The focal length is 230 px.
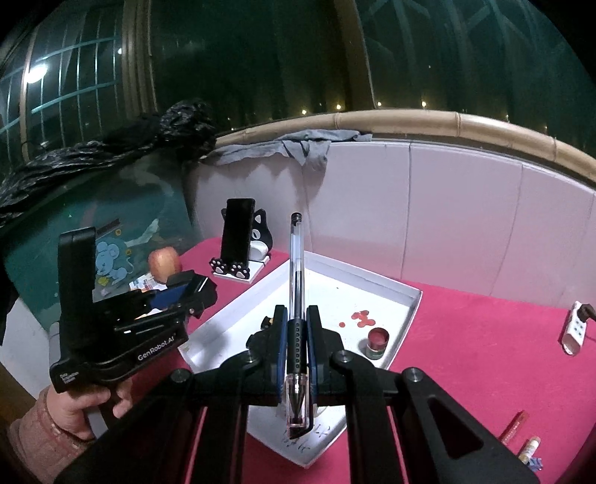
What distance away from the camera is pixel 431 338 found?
282mm

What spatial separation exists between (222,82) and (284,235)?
0.545 meters

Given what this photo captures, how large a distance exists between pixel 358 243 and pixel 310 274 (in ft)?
0.374

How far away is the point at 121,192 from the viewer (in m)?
0.404

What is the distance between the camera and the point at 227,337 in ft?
1.128

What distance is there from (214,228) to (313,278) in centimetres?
36.0

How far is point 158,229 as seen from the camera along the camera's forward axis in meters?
0.519

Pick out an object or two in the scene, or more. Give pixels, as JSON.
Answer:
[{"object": "clear pen", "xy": [297, 283]}, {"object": "white power strip", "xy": [574, 330]}]

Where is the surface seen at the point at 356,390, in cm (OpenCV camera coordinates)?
(1.8, 4.2, 5.8)

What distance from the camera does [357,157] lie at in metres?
0.345

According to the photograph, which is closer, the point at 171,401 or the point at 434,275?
the point at 171,401

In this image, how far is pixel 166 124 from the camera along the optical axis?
40.8cm

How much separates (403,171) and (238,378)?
355 mm

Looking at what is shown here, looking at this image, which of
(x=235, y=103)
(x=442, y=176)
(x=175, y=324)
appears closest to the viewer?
(x=175, y=324)

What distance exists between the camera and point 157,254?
1.504ft

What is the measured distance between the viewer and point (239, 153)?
0.454 meters

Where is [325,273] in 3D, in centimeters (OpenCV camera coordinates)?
(5.6, 4.3, 44.4)

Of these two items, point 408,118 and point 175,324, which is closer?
point 175,324
